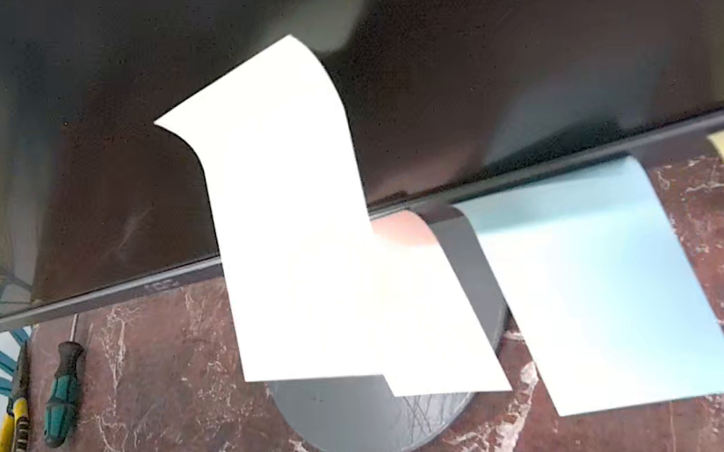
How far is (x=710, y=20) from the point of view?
123 millimetres

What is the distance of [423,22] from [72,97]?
90 mm

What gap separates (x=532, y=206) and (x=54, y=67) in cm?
13.8

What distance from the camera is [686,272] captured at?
0.565 ft

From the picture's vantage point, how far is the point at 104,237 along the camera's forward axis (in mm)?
227

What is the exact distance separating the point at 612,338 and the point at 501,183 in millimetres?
54

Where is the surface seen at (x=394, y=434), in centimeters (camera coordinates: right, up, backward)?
(1.7, -11.6, -36.9)

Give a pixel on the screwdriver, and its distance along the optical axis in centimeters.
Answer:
[62, 395], 58.9 centimeters

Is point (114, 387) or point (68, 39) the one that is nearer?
point (68, 39)

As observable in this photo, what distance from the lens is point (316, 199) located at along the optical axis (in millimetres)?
142

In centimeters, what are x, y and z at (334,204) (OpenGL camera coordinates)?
(-0.7, 0.5, -13.9)

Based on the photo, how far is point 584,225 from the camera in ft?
0.591

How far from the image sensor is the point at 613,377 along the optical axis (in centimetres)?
19.0

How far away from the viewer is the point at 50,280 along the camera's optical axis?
0.915ft

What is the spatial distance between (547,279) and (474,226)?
0.026 meters

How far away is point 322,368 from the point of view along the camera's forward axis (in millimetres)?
148

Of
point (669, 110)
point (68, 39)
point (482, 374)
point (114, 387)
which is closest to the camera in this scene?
point (68, 39)

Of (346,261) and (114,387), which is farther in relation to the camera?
(114,387)
